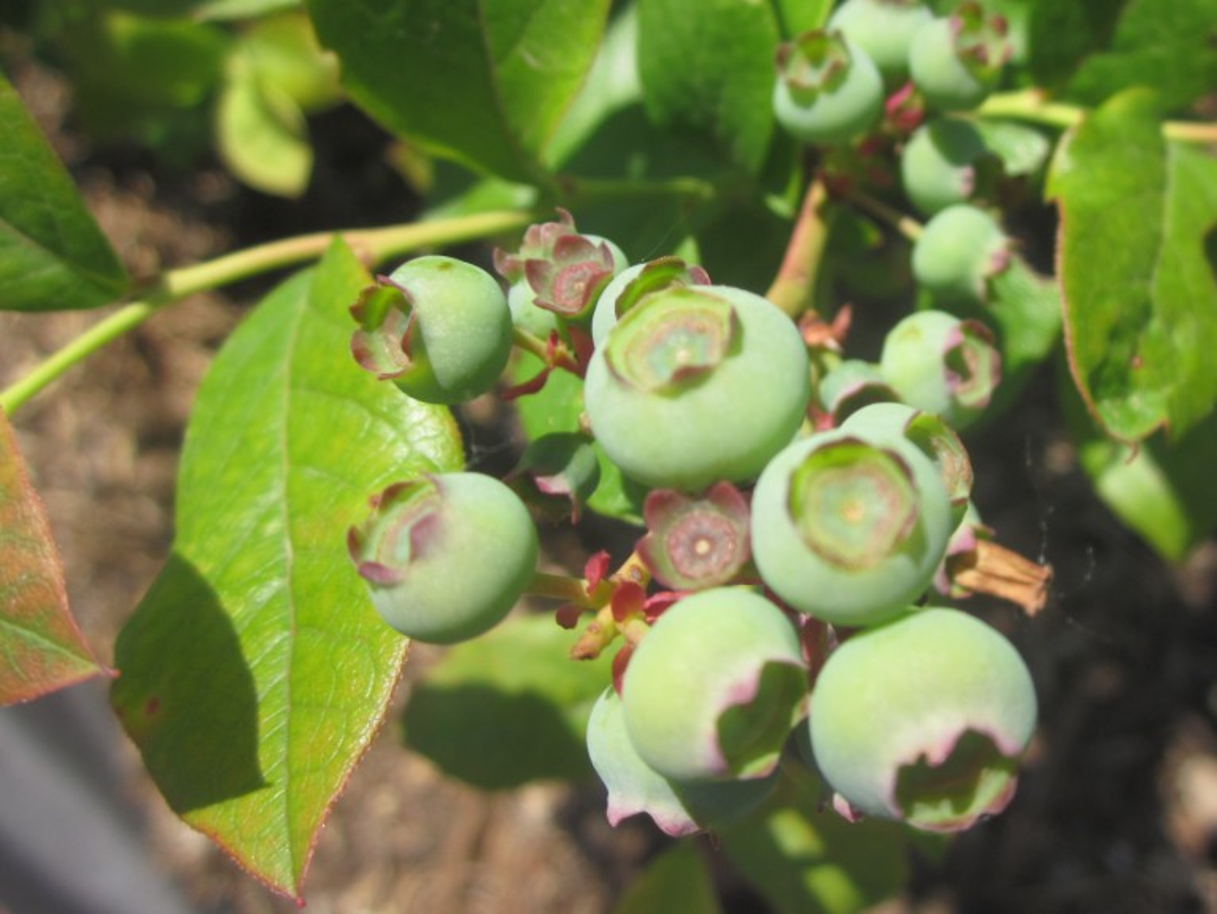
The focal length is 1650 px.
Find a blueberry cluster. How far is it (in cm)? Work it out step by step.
Location: (722, 541)
Endpoints: (385, 277), (1014, 765)
Span in pixels = √((1014 - 385)² + (765 - 277)²) = 796 px
Physical span ≈ 3.9 cm
Depth = focal length × physical span / span in pixels = 1650 × 3.9 / 796 = 8.1 cm
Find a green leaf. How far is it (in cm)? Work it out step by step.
Location: (274, 577)
Endpoints: (229, 851), (337, 240)
Span in pixels = √((337 - 229)² + (851 - 240)²) = 620 px
Physical span ≈ 3.6 cm
Depth = focal length × physical span / span in pixels = 1650 × 3.6 / 620 = 9.6 cm
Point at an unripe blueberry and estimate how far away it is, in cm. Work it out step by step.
Location: (923, 719)
Endpoints: (814, 754), (1031, 685)
Span in pixels = √((1031 - 814)² + (754 - 685)²) = 228 px
Physical span ≈ 1.1 cm
Depth = focal length × physical span / span in pixels = 1650 × 1.1 / 228 = 8.0 cm
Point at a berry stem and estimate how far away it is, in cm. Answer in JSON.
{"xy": [803, 253], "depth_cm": 11.4}
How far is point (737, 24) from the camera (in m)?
0.111
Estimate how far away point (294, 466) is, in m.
0.101
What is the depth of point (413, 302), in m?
0.087
